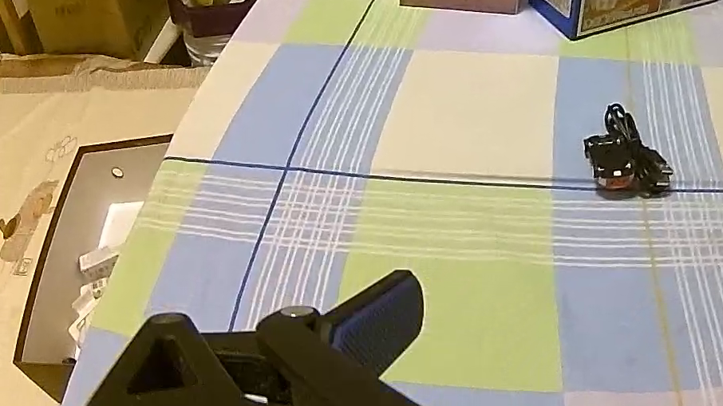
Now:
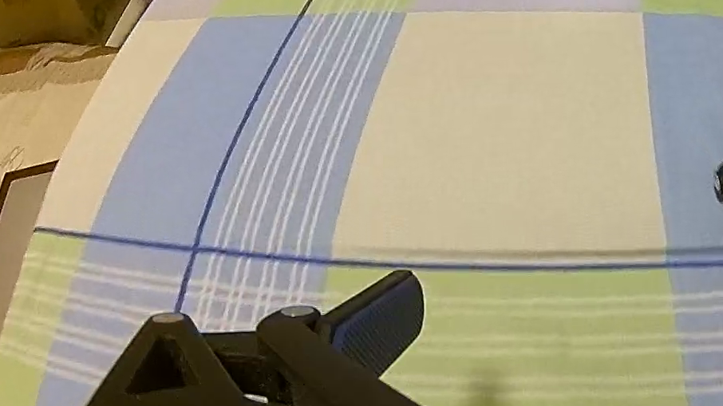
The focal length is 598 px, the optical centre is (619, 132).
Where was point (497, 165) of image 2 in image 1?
[464, 133]
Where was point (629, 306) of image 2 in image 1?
[528, 203]
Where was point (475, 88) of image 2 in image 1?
[454, 94]
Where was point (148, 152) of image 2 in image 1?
[249, 118]
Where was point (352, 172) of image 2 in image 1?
[382, 133]
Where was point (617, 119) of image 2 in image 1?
[534, 114]
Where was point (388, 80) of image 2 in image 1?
[403, 87]
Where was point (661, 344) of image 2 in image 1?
[543, 221]
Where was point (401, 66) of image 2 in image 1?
[411, 80]
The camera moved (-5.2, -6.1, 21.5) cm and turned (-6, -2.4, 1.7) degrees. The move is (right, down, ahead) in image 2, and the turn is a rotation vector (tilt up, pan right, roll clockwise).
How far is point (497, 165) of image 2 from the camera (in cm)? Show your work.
In image 1: (464, 133)
Lens distortion: small
Without the rotation = (464, 133) rotated by (6, 2.4, -1.7) degrees = (489, 75)
Disparity in y = 75 - 165 = -90 px
Pixels from centre = 75 - 132 = -57 px
Depth = (focal length · move down - pixels from centre · move ahead) / disparity = (598 · (-6.1) - (-57) · 21.5) / (-90) = (-3647.8 - (-1225.5)) / (-90) = -2422.3 / (-90) = 26.9 cm
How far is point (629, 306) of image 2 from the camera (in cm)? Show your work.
In image 1: (528, 203)
Lens distortion: small
Without the rotation = (528, 203) rotated by (6, 2.4, -1.7) degrees = (555, 142)
Disparity in y = 142 - 306 = -164 px
Pixels from centre = 142 - 132 = 10 px
Depth = (focal length · move down - pixels from centre · move ahead) / disparity = (598 · (-6.1) - 10 · 21.5) / (-164) = (-3647.8 - 215) / (-164) = -3862.8 / (-164) = 23.6 cm
